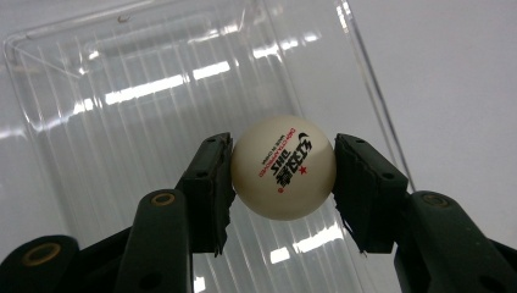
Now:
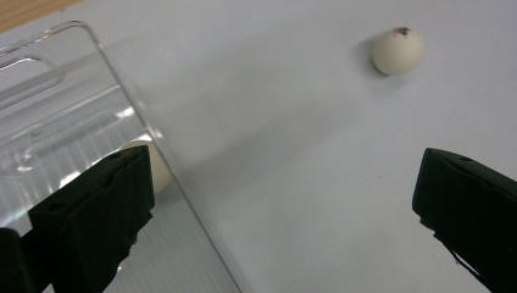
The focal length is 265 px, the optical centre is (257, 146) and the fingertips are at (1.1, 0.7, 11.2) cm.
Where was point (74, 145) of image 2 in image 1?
[155, 52]
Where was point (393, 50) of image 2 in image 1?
out of view
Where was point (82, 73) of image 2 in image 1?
out of view
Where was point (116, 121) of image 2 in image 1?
[211, 32]
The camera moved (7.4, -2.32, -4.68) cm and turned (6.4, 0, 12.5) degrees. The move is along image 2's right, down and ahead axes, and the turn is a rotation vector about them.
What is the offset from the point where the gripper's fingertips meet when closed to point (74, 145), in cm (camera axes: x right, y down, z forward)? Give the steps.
Same point in image 1: (155, 52)
Lens distortion: small
Without the rotation = (155, 52) rotated by (-6.4, 0, -12.5) degrees = (144, 107)
Shift in x = 144 - 74 = 70 px
Pixels from centre = 144 - 257 = -113 px
Depth = (focal length × move right - pixels from centre × move ahead) / shift = (265 × 7.4 - (-113) × (-4.68)) / 70 = (1961 - 528.84) / 70 = 1432.16 / 70 = 20.5 cm
Right of the camera = (x - centre x) × depth / focal length = (74 - 257) × 20.5 / 265 = -14.2 cm
Down from the camera = (y - centre y) × depth / focal length = (145 - 146) × 20.5 / 265 = -0.1 cm
Offset = (right, down, depth) - fingertips = (-14.2, -0.1, 20.5) - (1.1, 0.7, 11.2) = (-15.3, -0.8, 9.3) cm
Between the fingers? no
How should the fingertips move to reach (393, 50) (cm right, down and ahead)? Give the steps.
Same point in image 1: out of view, so can't triangulate
Estimated depth ≈ 21.5 cm
Right of the camera ≈ 11.2 cm
Down from the camera ≈ -7.8 cm
Offset = (right, down, depth) - fingertips = (11.2, -7.8, 21.5) - (1.1, 0.7, 11.2) = (10.1, -8.5, 10.3) cm
Between the fingers? no
